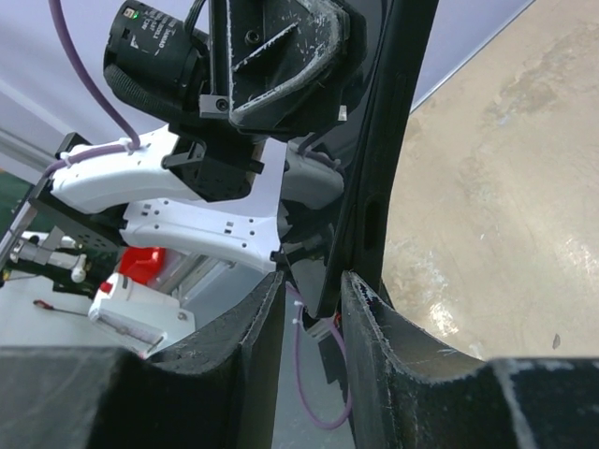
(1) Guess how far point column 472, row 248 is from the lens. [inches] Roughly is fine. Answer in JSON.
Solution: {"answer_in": 19}
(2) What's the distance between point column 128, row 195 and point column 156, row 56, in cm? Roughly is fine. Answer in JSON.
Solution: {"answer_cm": 20}
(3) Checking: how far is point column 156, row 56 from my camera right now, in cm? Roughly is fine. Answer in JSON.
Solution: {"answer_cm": 25}
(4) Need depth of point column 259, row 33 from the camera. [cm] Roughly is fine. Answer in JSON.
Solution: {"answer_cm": 18}
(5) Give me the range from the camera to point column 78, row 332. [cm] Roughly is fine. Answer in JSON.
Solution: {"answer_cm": 268}
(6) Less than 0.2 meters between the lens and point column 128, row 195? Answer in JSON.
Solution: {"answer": false}
